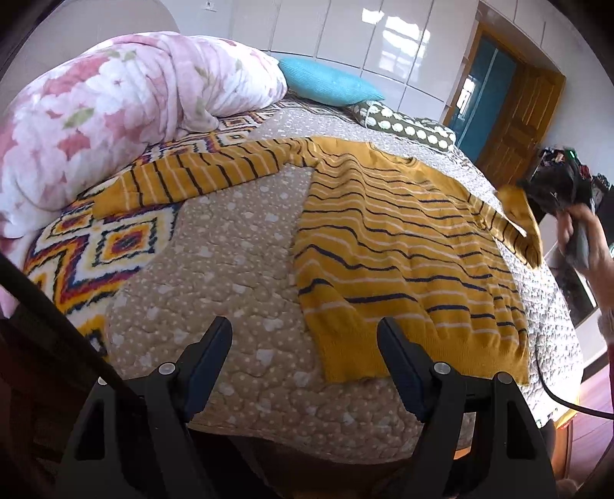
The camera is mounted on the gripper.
The distance between the lens and point x=265, y=271 is 8.9 in.
Seen from the camera, point x=308, y=357 lies at a depth of 6.8 in.
For point x=297, y=130 versus point x=237, y=220, closer to the camera is point x=237, y=220.
Between point x=144, y=255 and point x=297, y=130, the distance is 19.3 in.
Between point x=144, y=255 and point x=460, y=270, the lens is nearest to point x=144, y=255.
Point x=308, y=357 and point x=265, y=271 sit about 3.7 in from each other.
